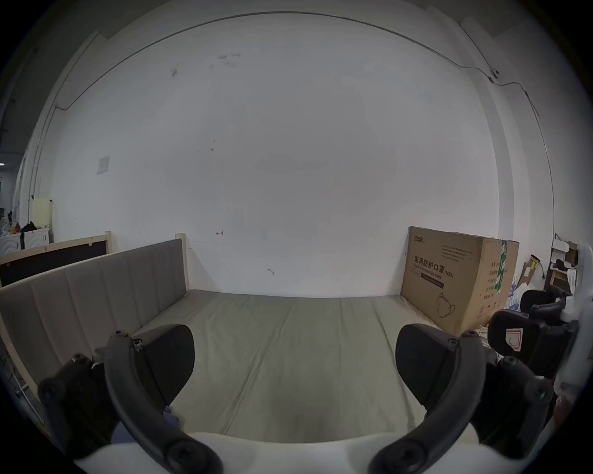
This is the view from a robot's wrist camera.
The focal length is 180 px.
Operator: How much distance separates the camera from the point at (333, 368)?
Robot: 50.1 centimeters
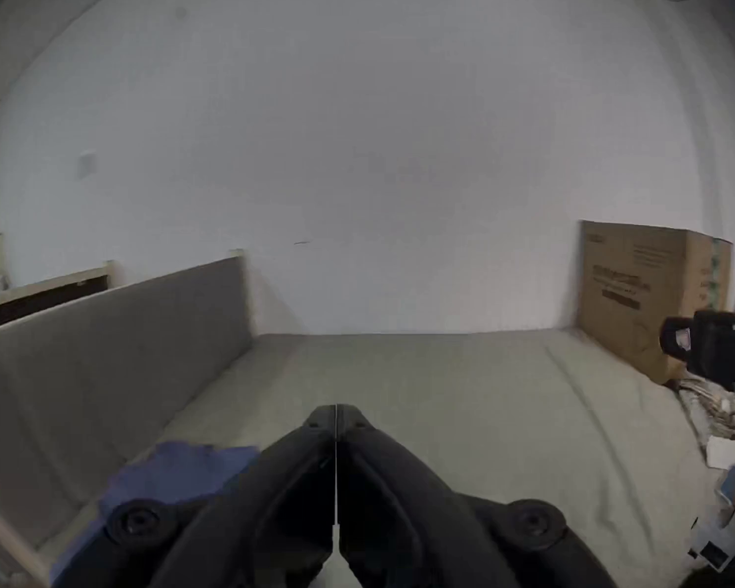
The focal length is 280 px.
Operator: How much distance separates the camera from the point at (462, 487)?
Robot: 41.4 centimeters
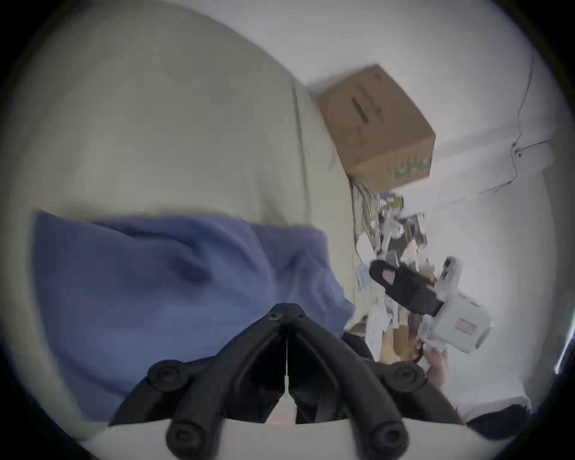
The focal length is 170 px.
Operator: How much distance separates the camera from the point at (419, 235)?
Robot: 227.9 centimeters
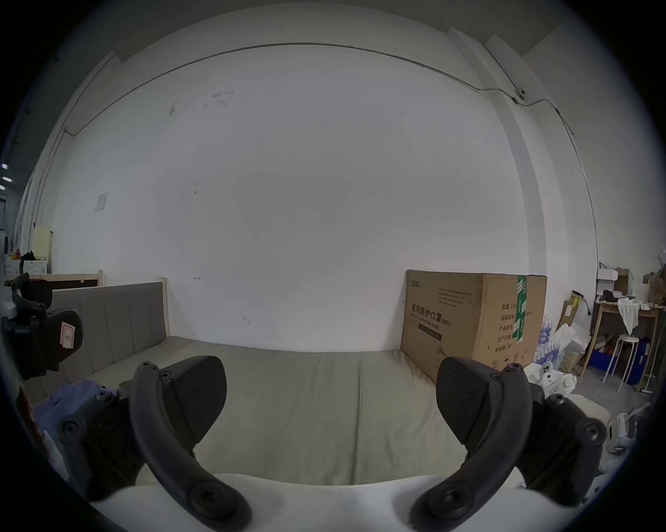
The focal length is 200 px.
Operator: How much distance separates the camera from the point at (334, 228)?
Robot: 106.6 centimeters
